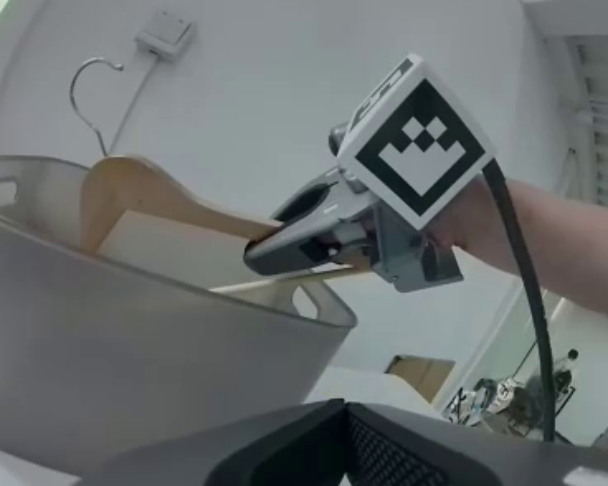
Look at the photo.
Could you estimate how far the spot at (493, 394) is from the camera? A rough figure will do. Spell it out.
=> two thousand ninety-seven millimetres
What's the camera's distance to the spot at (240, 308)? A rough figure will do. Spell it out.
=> one hundred forty-one millimetres
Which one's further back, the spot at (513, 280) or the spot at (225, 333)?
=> the spot at (513, 280)
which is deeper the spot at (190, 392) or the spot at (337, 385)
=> the spot at (337, 385)
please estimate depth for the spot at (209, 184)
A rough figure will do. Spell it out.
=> five hundred thirteen millimetres
